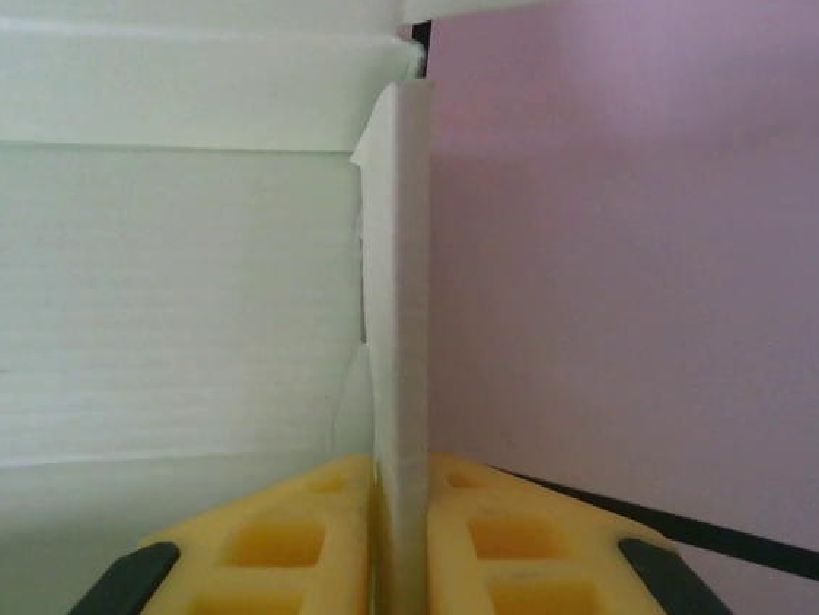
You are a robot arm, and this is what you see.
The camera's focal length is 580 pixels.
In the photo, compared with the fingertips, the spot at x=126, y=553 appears lower.
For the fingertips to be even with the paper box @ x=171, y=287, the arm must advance 2 centimetres.
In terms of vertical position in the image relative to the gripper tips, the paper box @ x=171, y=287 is further up.
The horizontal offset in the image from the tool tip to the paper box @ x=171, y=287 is 4 centimetres left.
